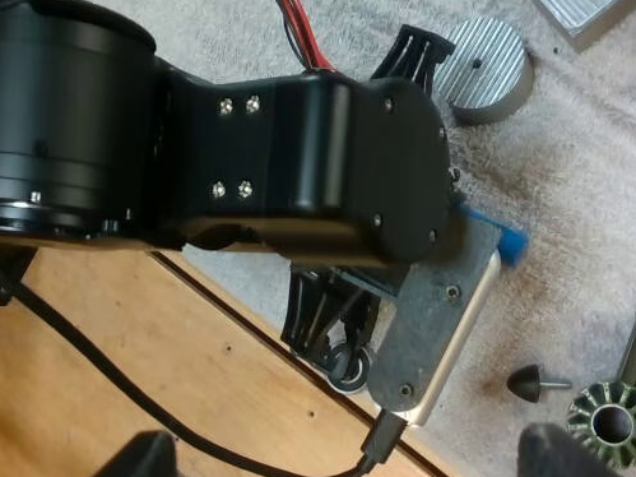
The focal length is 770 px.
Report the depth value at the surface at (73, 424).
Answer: Approximately 53.7 centimeters
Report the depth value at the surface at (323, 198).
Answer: Approximately 22.7 centimeters
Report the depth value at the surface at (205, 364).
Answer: Approximately 49.8 centimeters
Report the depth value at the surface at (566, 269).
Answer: Approximately 41.2 centimeters
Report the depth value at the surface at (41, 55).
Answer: Approximately 21.4 centimeters
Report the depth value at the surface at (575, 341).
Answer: Approximately 40.6 centimeters
